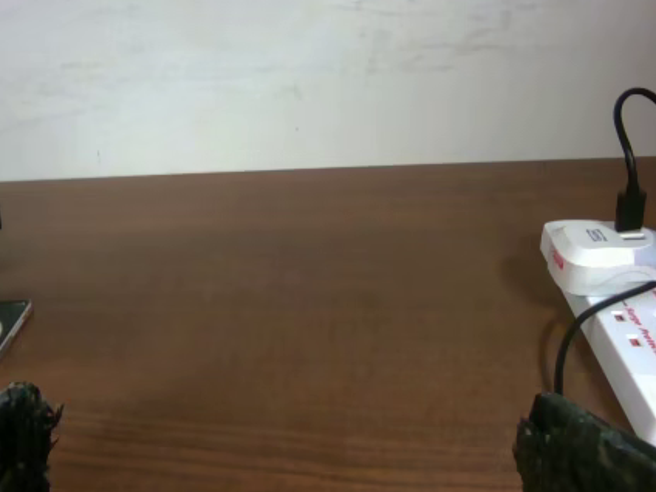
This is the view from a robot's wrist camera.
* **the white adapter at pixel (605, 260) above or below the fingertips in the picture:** above
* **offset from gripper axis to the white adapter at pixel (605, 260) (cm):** right by 19.9 / down by 7.9
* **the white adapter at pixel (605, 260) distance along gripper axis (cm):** 20.9
